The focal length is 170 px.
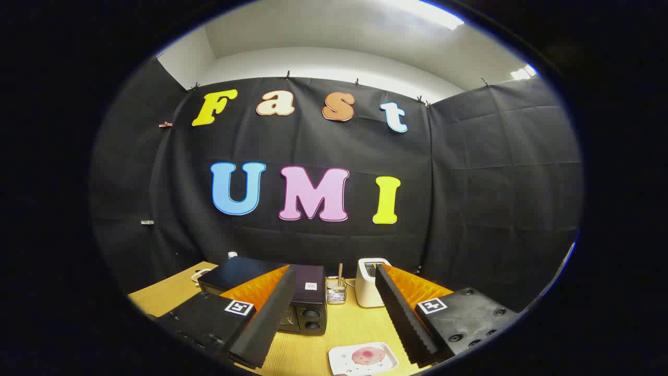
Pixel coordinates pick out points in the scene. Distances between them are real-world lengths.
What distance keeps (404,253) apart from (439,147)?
0.81 m

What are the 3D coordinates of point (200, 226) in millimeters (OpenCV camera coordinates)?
(-803, 213, 733)

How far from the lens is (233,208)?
0.79m

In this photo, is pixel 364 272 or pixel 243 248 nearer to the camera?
pixel 364 272

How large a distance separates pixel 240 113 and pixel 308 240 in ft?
3.19

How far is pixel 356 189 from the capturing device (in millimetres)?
907

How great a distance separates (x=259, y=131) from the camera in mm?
843

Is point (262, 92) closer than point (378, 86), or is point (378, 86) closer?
point (262, 92)

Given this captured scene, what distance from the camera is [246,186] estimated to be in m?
0.81

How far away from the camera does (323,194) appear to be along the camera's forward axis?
87.6 cm

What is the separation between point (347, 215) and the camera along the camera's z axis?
88.7 cm

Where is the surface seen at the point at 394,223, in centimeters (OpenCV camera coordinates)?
(32.1, 18.6, 93.0)

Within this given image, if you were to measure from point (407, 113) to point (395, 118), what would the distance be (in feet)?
0.44

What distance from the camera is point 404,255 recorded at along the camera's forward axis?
929mm

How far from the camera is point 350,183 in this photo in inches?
35.63

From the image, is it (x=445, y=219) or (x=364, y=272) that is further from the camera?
(x=445, y=219)

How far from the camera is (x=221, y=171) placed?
0.79m

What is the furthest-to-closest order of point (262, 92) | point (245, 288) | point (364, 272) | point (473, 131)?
point (262, 92) > point (473, 131) > point (364, 272) > point (245, 288)

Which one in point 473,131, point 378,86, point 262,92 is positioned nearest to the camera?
point 473,131

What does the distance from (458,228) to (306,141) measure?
102.6 centimetres

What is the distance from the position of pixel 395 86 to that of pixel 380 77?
0.16 meters

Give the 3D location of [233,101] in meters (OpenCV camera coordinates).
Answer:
(-0.713, -0.721, 0.818)

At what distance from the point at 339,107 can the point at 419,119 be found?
1.941 ft
